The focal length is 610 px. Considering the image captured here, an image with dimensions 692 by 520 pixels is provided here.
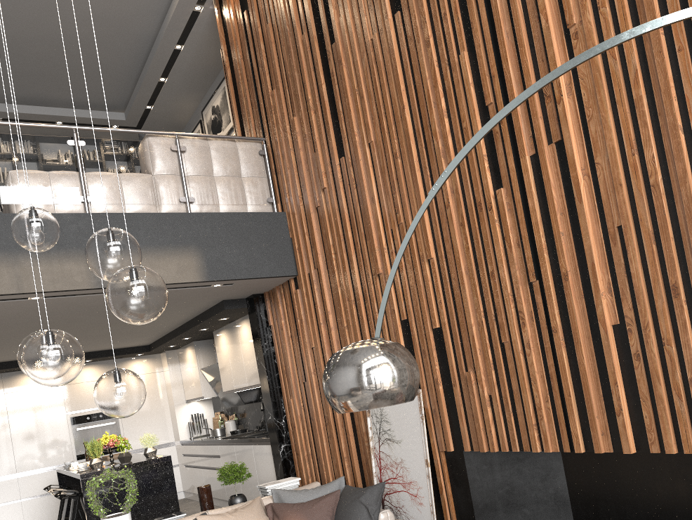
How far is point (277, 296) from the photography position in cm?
610

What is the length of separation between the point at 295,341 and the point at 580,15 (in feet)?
12.1

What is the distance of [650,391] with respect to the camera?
284cm

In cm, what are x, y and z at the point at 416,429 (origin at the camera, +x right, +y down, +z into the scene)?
(50, 119, 425)

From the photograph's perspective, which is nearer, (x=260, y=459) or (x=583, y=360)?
(x=583, y=360)

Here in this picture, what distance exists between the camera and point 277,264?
5681mm

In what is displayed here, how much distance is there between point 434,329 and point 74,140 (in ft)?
10.7

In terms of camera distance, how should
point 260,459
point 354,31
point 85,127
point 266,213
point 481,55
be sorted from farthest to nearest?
point 260,459 → point 266,213 → point 85,127 → point 354,31 → point 481,55

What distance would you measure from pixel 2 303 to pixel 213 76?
15.1 ft

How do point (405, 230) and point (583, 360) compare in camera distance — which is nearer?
point (583, 360)

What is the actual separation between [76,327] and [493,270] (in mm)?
4634

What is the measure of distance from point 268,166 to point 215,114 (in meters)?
2.86

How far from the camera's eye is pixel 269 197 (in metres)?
5.91

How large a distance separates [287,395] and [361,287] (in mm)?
1795

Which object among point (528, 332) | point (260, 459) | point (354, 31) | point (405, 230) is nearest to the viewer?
point (528, 332)

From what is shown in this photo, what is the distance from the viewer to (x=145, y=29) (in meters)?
7.54

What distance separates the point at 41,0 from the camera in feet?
22.2

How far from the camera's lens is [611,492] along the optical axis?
3504 millimetres

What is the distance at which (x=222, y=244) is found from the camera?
5453 mm

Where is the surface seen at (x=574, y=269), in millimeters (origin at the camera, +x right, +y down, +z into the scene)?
(1174, 51, 3197)

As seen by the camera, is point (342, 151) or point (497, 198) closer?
point (497, 198)

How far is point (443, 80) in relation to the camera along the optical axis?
402cm

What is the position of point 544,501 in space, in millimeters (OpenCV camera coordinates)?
(1292, 1548, 3790)
